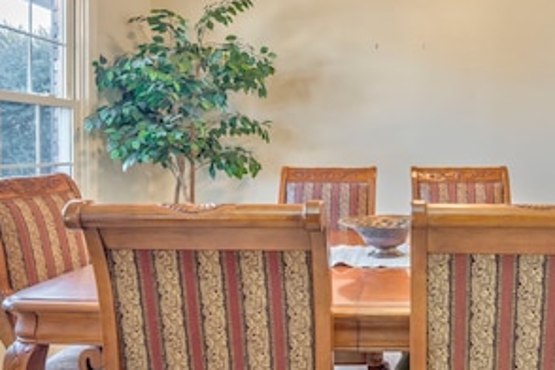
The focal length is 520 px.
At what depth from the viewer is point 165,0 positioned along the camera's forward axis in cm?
374

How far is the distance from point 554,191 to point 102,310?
2918mm

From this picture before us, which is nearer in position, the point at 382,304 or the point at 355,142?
the point at 382,304

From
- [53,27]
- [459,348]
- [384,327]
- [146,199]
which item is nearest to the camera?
[459,348]

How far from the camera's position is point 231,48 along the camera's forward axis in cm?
303

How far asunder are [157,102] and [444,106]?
1.75 m

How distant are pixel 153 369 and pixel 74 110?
223 cm

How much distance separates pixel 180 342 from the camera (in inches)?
45.3

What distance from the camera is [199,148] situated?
312cm

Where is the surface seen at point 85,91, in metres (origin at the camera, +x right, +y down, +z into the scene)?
(-1.01, -0.53, 3.16)

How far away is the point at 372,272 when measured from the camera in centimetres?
152

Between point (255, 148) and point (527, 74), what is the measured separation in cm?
190

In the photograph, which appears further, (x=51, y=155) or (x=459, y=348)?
(x=51, y=155)

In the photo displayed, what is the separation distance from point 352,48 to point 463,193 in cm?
150

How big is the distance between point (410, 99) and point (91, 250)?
263 cm

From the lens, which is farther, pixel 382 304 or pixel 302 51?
pixel 302 51

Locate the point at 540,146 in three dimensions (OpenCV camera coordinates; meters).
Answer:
(1.73, -0.25, 3.13)

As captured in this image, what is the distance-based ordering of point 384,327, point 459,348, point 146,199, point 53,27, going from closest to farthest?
1. point 459,348
2. point 384,327
3. point 53,27
4. point 146,199

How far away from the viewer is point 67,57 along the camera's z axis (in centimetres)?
309

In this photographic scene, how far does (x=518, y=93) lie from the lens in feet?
10.3

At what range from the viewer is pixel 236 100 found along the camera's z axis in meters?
3.65

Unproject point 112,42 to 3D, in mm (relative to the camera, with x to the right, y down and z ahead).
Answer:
(-942, -865, 3370)

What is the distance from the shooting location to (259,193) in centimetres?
370
